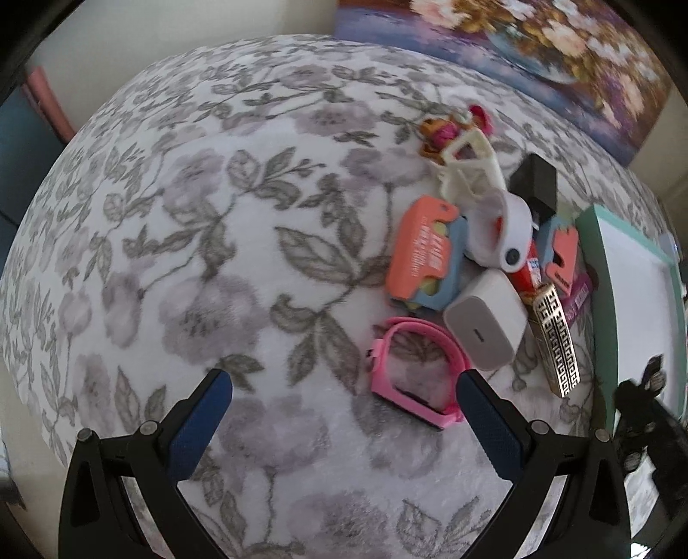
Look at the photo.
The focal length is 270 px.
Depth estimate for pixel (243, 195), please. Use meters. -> Estimated at 0.174 m.
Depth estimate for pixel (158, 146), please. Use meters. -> Estimated at 0.197 m.
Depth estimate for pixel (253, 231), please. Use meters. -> Estimated at 0.165 m.
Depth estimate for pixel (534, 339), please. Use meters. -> Estimated at 0.146 m.
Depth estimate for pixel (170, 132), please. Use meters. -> Estimated at 0.204 m.
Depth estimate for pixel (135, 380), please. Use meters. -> Estimated at 0.132 m.
